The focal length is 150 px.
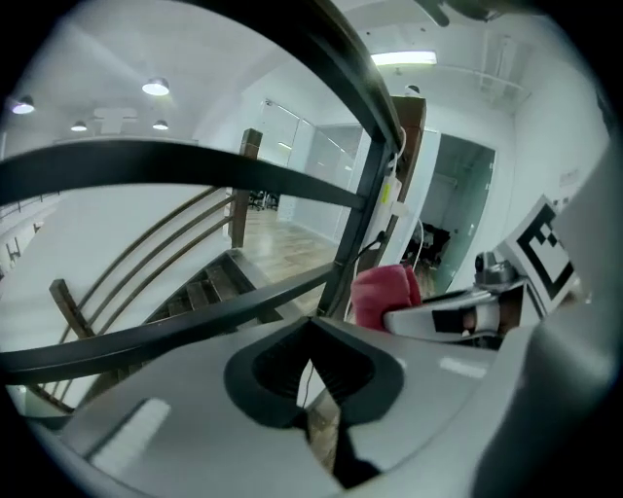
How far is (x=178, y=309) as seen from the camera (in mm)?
988

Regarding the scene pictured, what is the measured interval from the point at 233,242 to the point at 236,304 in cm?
139.1

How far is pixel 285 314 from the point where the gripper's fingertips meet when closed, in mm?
810

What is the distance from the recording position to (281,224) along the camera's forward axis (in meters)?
2.86

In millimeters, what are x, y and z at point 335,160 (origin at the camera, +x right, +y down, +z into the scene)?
(495, -1636, 2483)

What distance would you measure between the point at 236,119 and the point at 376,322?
2760 mm

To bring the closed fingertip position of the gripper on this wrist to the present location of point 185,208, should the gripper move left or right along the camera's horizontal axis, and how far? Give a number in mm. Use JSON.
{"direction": "left", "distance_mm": 1021}

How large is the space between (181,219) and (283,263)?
1.01 meters

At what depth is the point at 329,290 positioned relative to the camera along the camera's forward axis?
0.40m

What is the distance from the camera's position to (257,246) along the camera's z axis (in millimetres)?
1616

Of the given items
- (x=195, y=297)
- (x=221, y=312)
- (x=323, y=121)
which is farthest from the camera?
(x=323, y=121)

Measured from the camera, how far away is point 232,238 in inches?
53.64

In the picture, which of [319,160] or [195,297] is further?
[319,160]

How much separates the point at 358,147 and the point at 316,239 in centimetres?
174.4

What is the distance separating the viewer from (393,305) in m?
0.11

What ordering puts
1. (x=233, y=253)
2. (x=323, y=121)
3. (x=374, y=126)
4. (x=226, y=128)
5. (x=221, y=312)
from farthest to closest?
1. (x=323, y=121)
2. (x=226, y=128)
3. (x=233, y=253)
4. (x=374, y=126)
5. (x=221, y=312)

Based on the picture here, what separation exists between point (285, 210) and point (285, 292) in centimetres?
294.3

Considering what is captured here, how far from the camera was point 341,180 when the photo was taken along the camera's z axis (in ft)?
8.08

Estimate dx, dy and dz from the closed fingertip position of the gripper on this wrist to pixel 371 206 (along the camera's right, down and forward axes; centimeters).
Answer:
(13.9, -15.2, 21.3)

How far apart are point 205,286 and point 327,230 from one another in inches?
83.22

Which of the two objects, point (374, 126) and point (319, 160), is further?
point (319, 160)

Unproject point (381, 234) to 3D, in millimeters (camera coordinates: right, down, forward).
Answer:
(185, -35, 353)

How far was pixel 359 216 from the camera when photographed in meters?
0.32

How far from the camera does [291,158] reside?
2.58 meters

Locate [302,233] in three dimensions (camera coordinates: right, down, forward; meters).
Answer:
(-0.117, -0.256, 2.587)

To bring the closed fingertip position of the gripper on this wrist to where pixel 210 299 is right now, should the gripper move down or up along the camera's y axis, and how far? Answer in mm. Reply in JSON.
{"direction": "down", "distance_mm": 383}

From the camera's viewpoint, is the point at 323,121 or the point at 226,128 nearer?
the point at 226,128
